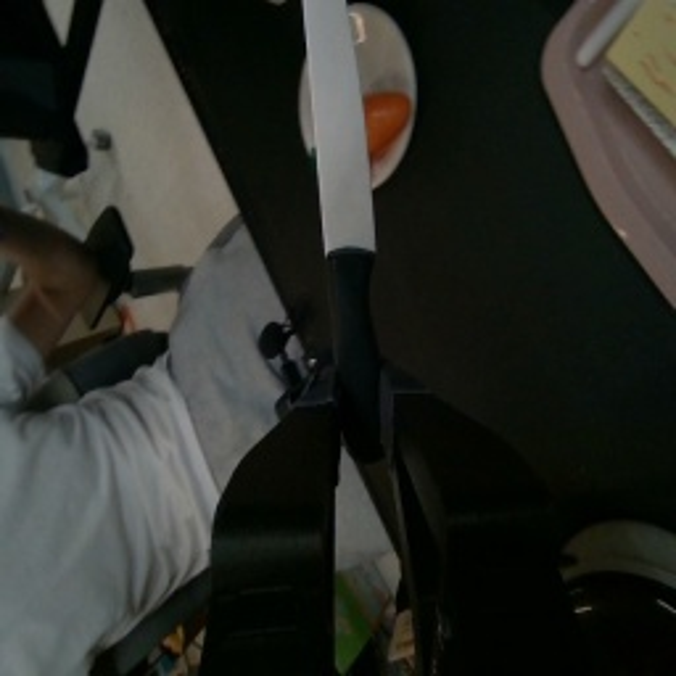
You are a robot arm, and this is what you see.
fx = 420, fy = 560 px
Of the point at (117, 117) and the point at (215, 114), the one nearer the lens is the point at (215, 114).
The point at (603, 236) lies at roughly 0.25m from the camera.
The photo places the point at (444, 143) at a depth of 0.29m.
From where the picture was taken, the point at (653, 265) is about 0.23m away.
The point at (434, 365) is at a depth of 0.33m.
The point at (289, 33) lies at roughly 0.35m from the camera.
